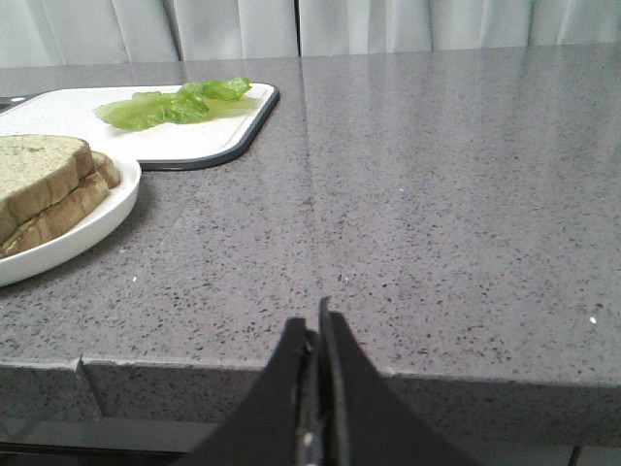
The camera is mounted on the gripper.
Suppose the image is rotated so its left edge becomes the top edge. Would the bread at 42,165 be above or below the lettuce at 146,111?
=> Above
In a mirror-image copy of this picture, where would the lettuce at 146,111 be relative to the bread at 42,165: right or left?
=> Left
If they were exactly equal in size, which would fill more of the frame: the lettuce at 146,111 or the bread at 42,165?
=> The bread
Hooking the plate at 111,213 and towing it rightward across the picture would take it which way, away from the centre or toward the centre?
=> Toward the centre
